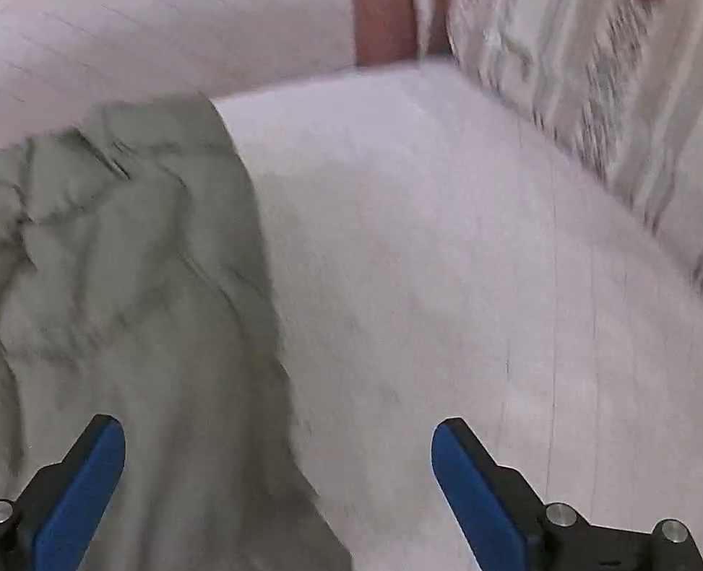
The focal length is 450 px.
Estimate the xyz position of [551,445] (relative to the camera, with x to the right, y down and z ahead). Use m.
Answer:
(0.117, 0.088, 0.223)

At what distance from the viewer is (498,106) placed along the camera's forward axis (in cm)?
47.1

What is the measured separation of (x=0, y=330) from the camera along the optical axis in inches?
5.52

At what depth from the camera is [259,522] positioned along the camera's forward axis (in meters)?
0.131

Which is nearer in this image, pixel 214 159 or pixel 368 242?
pixel 214 159

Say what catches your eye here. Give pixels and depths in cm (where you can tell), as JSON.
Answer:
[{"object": "jacket", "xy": [55, 322], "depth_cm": 14.2}, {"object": "striped back cushion", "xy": [647, 105]}]

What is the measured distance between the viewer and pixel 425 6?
1.635 feet

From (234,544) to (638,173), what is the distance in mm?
423

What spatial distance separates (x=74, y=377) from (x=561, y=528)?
0.149 metres

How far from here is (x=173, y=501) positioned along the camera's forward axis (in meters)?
0.115

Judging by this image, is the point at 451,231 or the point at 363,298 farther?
the point at 451,231

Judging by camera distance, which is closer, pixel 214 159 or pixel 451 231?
pixel 214 159

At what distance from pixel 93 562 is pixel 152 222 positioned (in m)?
0.138

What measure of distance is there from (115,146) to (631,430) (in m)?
0.345

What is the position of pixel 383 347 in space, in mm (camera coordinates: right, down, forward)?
(19, 36, 259)

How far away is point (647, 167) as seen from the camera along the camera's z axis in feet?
1.087

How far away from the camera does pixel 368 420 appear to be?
0.229 metres

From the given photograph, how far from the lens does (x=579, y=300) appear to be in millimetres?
291
